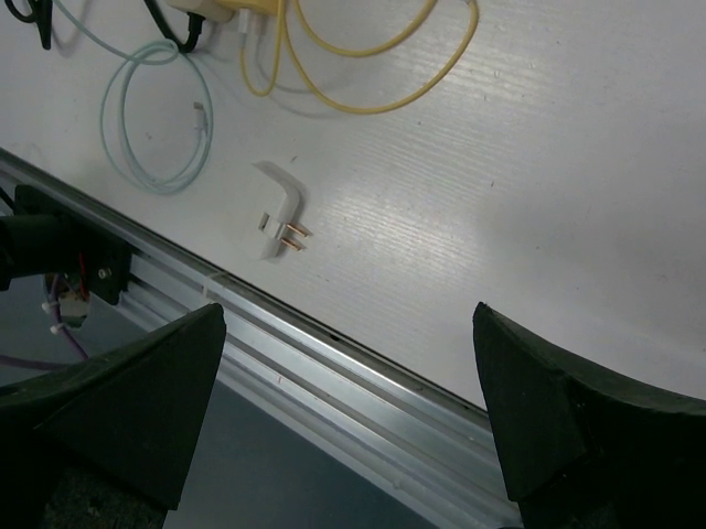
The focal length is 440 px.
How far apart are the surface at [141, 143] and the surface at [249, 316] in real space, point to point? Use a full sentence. The direct distance between the surface at [141, 143] and the surface at [249, 316] works out to 0.193 m.
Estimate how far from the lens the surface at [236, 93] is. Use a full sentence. From where the picture was taken, the surface at [236, 93] is about 0.337 m away.
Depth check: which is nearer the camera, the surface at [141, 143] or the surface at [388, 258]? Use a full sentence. Out of the surface at [141, 143] and the surface at [388, 258], closest to the camera is the surface at [388, 258].
